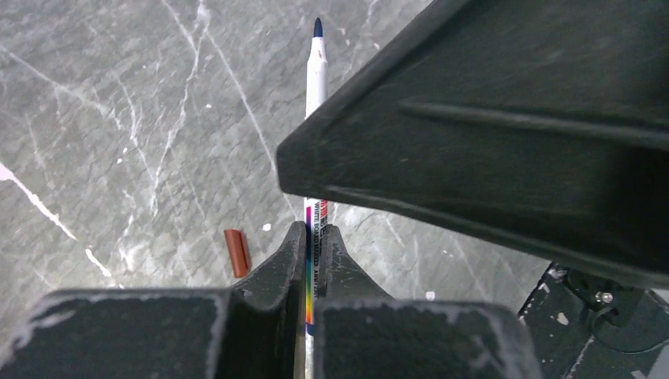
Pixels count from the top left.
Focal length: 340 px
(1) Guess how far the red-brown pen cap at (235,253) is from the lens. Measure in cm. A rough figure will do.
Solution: 29
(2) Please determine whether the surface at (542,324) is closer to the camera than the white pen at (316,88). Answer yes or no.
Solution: no
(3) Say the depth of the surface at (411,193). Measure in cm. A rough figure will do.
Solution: 7
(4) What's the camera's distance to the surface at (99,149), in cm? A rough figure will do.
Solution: 30
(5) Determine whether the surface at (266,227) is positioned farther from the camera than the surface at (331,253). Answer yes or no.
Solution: yes
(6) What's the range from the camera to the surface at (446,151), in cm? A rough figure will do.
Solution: 7
